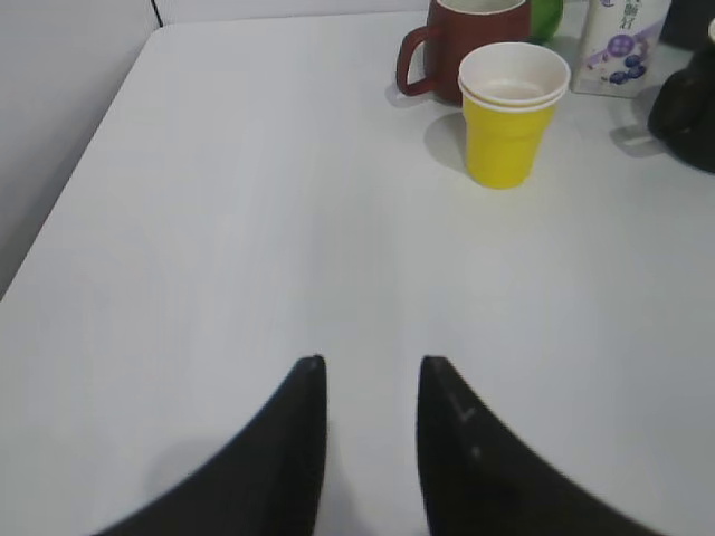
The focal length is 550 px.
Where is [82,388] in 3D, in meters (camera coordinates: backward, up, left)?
(-0.318, -0.079, 0.158)

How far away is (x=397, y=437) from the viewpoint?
0.935 ft

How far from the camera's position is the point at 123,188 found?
43.5 cm

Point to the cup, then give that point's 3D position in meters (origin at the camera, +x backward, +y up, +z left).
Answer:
(507, 134), at (-0.367, 0.077, -0.100)

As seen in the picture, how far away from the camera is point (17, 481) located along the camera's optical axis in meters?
0.284

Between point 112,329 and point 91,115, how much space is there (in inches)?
11.06

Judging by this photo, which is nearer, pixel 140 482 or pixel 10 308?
pixel 140 482

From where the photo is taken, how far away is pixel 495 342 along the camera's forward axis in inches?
12.55

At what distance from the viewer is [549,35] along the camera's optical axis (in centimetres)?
52.9

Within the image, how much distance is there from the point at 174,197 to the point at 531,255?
10.46 inches

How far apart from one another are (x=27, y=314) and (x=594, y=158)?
1.363 feet

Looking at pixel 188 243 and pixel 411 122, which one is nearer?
pixel 188 243

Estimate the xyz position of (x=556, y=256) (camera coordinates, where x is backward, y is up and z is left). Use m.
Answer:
(-0.359, -0.004, -0.130)

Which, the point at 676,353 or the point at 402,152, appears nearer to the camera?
the point at 676,353

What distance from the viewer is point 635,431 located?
0.279m

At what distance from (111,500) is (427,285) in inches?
8.23

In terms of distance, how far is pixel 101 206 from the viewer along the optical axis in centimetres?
42.3

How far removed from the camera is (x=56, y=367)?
328mm
